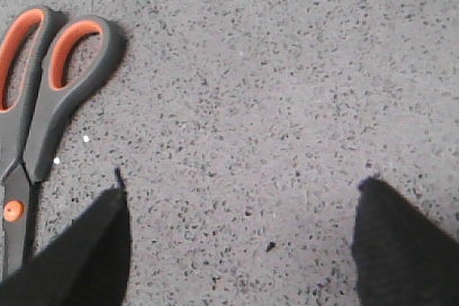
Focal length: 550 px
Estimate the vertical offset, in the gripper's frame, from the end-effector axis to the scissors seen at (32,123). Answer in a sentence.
The gripper's vertical error to the scissors seen at (32,123), expressed in its own frame, is 5.5cm down.

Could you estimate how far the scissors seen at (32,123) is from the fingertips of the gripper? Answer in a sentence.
Right now, the scissors seen at (32,123) is 20.7cm from the gripper tips.

